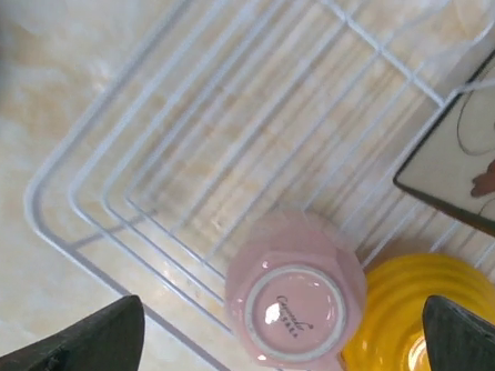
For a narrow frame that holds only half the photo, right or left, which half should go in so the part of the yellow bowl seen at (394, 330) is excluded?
left

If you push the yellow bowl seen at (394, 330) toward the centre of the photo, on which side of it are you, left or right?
right

